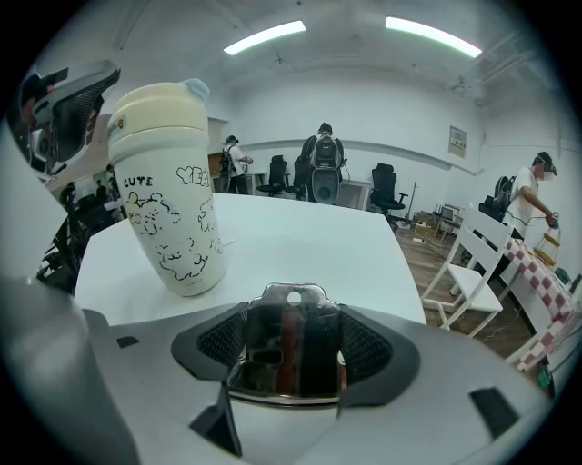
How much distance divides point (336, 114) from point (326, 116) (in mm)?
192

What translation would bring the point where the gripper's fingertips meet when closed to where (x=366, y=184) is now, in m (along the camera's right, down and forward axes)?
(1.028, -0.760, 1.573)

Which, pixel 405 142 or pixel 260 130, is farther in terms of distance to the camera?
pixel 260 130

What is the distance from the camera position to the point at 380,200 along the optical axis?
207.8cm

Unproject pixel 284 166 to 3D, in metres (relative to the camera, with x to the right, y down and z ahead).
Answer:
(-0.164, -1.514, 2.779)

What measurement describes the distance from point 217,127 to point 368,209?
4.234 meters

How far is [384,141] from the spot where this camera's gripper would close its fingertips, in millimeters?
3042

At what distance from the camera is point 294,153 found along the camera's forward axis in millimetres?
2695

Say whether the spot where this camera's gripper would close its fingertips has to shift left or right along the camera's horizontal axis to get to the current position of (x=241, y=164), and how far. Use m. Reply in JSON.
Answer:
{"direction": "left", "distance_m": 0.996}

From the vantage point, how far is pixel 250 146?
9.525ft

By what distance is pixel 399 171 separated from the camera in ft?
6.757

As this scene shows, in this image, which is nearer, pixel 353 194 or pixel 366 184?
pixel 366 184

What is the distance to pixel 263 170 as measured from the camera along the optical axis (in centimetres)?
311.4

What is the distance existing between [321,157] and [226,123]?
301.7 cm

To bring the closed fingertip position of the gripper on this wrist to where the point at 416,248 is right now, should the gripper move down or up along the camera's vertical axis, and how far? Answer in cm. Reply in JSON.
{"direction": "down", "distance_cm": 12.1}

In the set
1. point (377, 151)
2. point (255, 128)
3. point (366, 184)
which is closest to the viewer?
point (366, 184)

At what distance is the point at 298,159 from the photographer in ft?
8.598

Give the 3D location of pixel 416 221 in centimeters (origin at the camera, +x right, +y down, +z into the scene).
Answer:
(244.1, -29.6, 213.1)

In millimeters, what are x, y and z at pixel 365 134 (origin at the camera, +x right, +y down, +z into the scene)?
(1346, -1863, 1991)

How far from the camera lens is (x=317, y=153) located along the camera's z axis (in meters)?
1.360

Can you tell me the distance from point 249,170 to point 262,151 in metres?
0.606

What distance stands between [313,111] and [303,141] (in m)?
0.637

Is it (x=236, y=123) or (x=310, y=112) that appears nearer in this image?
(x=310, y=112)

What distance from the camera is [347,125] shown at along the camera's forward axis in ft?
6.635

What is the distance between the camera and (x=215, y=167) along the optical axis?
3.483 m

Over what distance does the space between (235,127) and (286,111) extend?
137.2cm

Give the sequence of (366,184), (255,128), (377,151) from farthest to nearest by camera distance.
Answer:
(255,128)
(377,151)
(366,184)
